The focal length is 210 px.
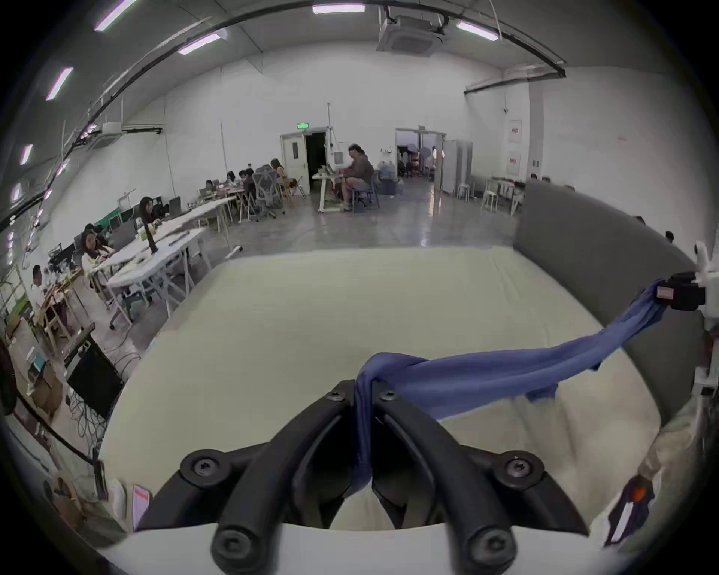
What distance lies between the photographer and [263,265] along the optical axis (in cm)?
109.7

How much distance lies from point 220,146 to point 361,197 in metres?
5.079

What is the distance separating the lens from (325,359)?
57.9 cm

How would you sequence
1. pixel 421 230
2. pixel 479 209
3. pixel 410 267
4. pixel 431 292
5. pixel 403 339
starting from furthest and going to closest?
pixel 479 209
pixel 421 230
pixel 410 267
pixel 431 292
pixel 403 339

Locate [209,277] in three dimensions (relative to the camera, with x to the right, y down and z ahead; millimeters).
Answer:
(-853, -58, 1015)

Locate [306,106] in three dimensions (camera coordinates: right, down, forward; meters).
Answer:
(-1.582, -5.369, 4.656)

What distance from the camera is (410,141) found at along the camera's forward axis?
5814mm

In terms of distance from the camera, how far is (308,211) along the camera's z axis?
431.6 centimetres

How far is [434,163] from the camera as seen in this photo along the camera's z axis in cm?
634.1

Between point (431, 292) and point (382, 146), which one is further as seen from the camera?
point (382, 146)

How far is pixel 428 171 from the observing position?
21.426ft

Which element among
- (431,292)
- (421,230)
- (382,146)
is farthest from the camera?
(382,146)

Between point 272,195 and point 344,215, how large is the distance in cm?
151.5

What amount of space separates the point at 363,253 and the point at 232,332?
30.46 inches

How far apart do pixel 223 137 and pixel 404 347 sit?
25.467 feet

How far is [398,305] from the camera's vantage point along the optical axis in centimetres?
77.1

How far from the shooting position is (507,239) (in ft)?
9.612

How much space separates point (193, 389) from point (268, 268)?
726 millimetres

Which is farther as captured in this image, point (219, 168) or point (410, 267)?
point (219, 168)

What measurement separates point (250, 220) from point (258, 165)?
2807 millimetres

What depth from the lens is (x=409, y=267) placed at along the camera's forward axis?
1008mm

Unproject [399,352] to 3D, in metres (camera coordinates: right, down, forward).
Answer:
(0.114, 0.185, 0.590)

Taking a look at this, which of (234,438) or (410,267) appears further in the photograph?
(410,267)
